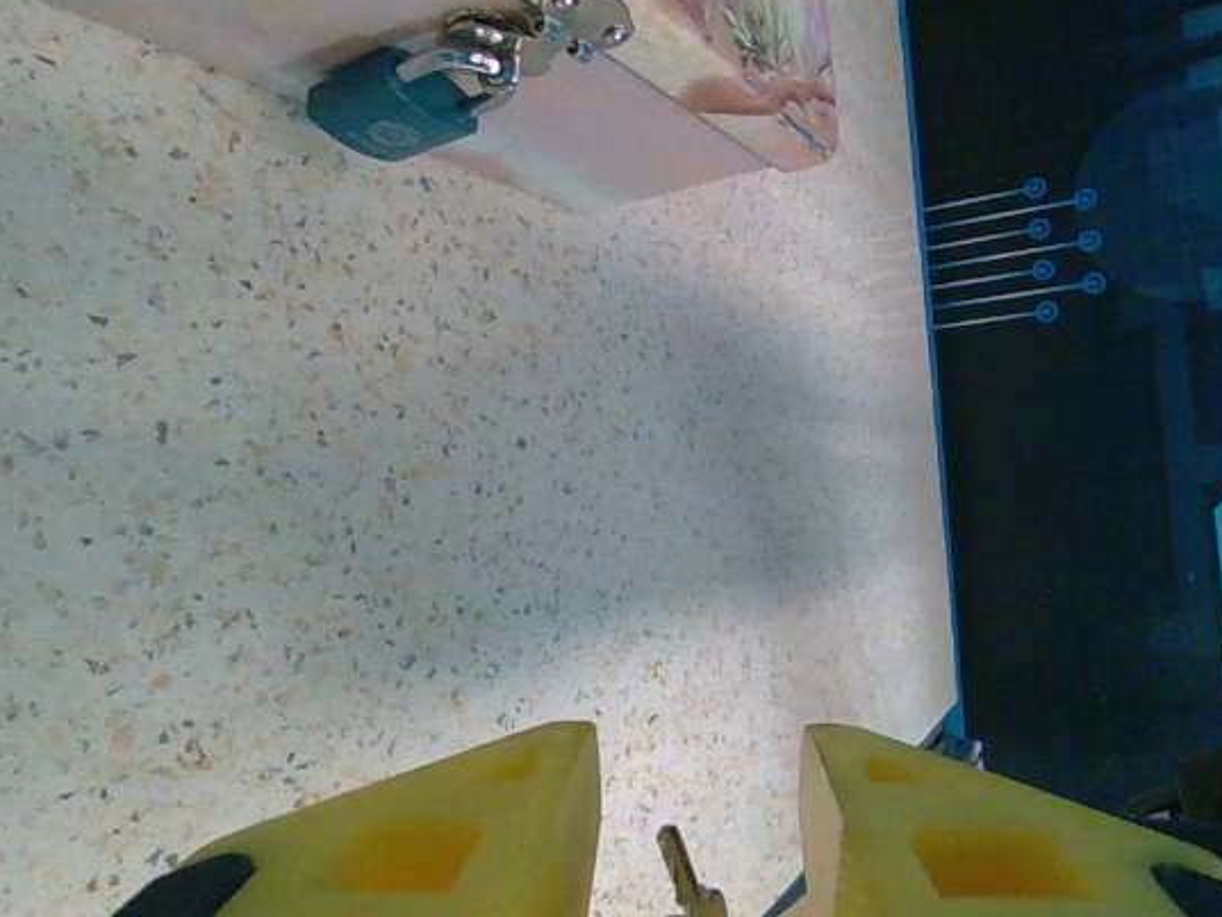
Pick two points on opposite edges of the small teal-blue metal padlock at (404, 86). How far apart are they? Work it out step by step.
Real size ≈ 2.2 cm
Edge pixels: (392, 49), (426, 148)
Size in the image = √((426 − 392)² + (148 − 49)²) = 105 px
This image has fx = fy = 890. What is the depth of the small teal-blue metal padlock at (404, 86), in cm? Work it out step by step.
Depth = focal length × real size / size in the image = 890 × 2.2 / 105 = 18.6 cm
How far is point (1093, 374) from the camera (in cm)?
74.4
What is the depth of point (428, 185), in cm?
22.8
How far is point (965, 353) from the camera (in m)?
0.793
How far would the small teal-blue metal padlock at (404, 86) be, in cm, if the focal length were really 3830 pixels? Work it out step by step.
Depth = focal length × real size / size in the image = 3830 × 2.2 / 105 = 80.2 cm
